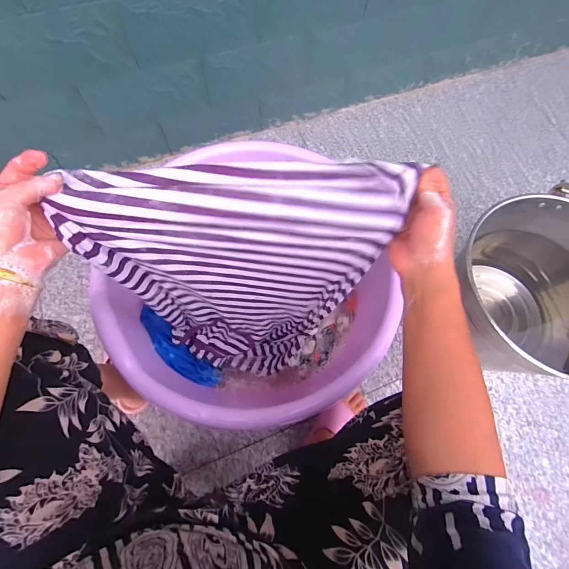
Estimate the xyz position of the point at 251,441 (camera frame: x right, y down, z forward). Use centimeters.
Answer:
(-6.9, 32.9, 68.0)

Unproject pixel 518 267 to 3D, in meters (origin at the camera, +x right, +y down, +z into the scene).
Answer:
(0.467, -0.033, 0.645)

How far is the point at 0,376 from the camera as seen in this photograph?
0.272 meters

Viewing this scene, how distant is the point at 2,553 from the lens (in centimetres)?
31.2

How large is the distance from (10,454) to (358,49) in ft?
3.469

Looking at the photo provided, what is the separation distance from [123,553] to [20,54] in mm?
808

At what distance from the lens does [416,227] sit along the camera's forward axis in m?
0.331

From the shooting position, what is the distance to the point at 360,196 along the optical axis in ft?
1.069

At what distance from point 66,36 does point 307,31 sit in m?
0.496

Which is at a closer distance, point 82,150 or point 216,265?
point 216,265

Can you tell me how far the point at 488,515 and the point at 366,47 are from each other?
101.2cm

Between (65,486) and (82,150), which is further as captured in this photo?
(82,150)

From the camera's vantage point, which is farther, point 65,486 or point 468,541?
point 65,486

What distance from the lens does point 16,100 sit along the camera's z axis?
67.4cm

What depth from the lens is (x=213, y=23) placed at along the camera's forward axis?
668 mm

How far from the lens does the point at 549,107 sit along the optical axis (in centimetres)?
102.1

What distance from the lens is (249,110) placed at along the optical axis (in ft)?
2.878

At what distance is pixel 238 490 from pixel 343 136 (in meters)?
0.929

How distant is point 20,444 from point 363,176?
444 mm

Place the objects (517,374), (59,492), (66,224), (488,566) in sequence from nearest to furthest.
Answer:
(488,566)
(66,224)
(59,492)
(517,374)

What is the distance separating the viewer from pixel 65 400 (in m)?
0.398

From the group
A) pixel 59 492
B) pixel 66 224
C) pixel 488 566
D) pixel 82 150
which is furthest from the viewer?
pixel 82 150

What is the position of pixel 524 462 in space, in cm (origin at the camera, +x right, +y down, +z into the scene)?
(50.6, 37.5, 68.2)
